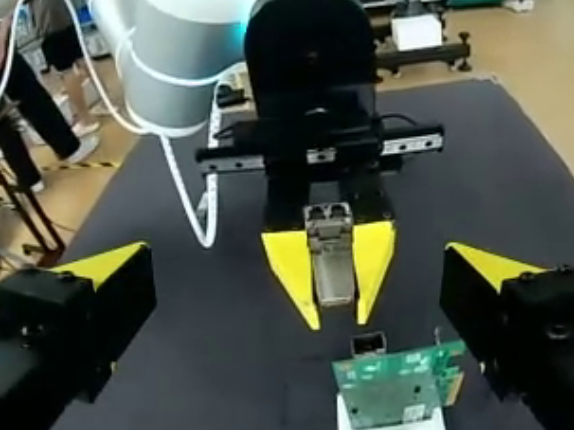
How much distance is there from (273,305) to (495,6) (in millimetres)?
3707

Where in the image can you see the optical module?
[330,249]

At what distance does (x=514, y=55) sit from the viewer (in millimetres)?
2167

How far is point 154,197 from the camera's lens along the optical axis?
577mm

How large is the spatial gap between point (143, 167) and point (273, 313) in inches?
15.32

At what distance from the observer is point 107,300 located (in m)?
0.08

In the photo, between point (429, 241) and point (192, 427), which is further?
point (429, 241)

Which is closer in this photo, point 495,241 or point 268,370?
point 268,370

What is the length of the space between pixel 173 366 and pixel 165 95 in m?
0.26

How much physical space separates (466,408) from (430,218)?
224 mm

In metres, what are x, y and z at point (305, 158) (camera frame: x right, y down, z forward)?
(0.010, -0.031, 0.216)

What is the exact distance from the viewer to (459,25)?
2754 millimetres

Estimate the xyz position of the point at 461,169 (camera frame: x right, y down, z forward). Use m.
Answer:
(0.221, -0.050, 0.474)

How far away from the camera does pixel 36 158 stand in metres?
2.59

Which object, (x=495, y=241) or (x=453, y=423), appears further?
(x=495, y=241)

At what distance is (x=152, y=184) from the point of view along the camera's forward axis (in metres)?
0.61

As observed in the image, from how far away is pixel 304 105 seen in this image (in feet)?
0.71

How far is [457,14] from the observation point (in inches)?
116.21
